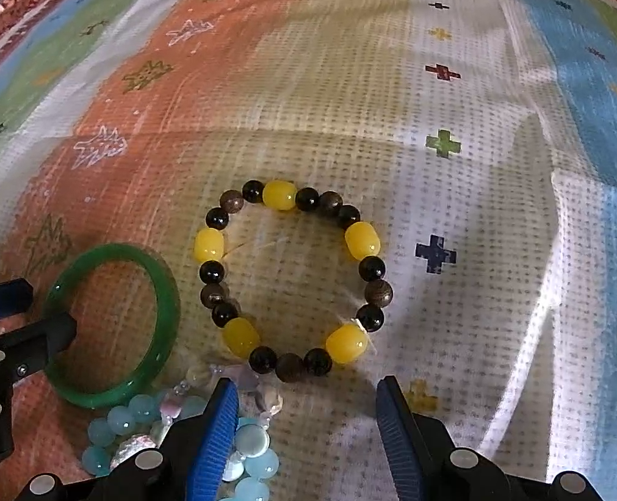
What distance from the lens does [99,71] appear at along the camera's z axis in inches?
9.49

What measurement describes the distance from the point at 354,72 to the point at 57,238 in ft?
0.606

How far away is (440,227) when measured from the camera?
14.3 cm

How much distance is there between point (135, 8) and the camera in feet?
0.973

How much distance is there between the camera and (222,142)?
0.177 m

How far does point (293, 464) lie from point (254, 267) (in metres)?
0.074

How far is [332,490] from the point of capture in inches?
4.03

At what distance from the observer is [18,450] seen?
11.2cm

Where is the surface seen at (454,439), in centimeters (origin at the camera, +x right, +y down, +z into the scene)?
(4.9, 6.1, 10.5)

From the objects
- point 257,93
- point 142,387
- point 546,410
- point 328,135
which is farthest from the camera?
point 257,93

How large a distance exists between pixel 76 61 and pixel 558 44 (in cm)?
40.2

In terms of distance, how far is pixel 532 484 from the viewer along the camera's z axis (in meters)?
0.064

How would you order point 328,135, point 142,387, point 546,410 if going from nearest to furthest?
1. point 546,410
2. point 142,387
3. point 328,135

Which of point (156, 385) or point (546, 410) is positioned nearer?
point (546, 410)

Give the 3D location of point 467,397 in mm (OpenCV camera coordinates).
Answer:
(54, 48, 111)

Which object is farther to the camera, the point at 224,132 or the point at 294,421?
the point at 224,132

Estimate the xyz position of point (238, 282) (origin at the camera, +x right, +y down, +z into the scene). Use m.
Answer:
(-0.027, 0.012, 0.141)

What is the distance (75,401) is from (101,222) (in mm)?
87

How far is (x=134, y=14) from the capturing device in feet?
0.947

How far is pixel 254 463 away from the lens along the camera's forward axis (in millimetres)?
107

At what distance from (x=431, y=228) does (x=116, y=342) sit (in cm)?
13.6

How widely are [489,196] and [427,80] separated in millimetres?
80

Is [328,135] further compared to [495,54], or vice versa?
[495,54]
